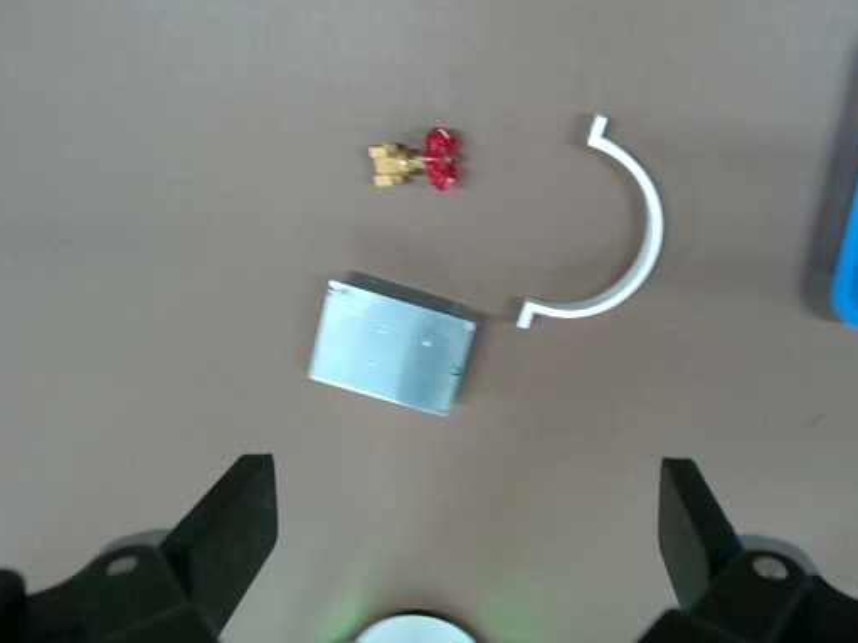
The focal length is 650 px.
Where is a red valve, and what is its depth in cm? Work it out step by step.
Position in the image: (441, 145)
Opposite edges: (442, 128), (442, 189)
Apparent span = 189 - 128 = 61 px
Actual span ≈ 5.0 cm
Depth = focal length · actual span / apparent span = 650 · 5.0 / 61 = 53.3 cm
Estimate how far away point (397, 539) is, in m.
0.677
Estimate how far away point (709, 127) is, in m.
0.559
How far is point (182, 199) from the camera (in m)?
0.587
